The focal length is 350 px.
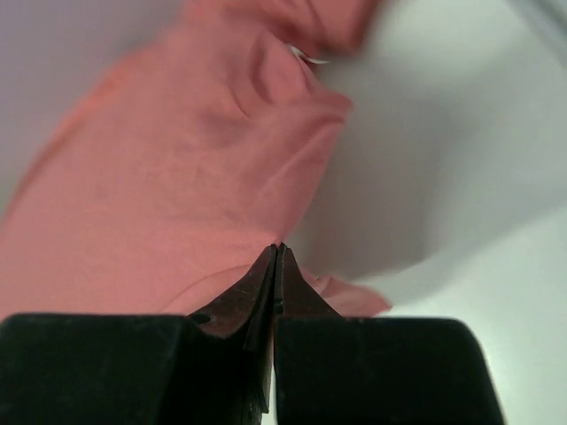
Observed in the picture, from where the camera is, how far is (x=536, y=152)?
0.279 metres

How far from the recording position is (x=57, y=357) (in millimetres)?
32

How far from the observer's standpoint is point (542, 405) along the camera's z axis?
0.277m

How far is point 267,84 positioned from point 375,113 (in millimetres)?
116

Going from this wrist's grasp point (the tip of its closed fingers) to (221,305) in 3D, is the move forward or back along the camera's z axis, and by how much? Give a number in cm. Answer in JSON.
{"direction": "back", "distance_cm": 6.5}

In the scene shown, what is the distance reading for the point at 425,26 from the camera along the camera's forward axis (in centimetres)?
33.0

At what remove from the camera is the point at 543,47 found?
0.278m

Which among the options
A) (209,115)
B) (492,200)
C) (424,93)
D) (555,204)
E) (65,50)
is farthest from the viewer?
(65,50)

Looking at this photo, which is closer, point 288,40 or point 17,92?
point 288,40

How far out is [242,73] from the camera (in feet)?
1.190

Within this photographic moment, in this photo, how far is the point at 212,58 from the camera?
37.5cm

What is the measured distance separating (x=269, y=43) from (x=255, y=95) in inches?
2.25

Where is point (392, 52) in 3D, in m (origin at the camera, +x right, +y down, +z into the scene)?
(0.103, -0.159, 0.348)

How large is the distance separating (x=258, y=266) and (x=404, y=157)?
0.866ft

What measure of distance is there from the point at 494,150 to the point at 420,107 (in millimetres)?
78

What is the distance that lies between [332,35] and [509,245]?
25.4 cm

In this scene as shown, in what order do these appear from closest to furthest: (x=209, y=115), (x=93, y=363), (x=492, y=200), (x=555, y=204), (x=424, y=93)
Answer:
(x=93, y=363)
(x=555, y=204)
(x=492, y=200)
(x=424, y=93)
(x=209, y=115)

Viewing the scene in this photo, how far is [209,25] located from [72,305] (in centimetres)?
34.6

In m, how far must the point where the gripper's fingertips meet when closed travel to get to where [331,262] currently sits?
0.245

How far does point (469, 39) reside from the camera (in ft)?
1.009

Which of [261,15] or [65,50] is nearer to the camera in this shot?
[261,15]

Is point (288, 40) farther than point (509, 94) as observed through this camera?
Yes

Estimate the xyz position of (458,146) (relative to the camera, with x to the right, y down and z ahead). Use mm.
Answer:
(151, -58, 313)

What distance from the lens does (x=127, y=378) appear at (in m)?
0.030

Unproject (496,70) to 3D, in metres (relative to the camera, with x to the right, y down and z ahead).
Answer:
(0.176, -0.120, 0.295)

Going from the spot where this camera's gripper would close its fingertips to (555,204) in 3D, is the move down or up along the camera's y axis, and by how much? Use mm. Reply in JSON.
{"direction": "up", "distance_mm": 24}

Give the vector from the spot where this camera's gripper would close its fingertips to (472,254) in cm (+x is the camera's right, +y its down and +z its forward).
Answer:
(16.6, 2.0, 15.7)
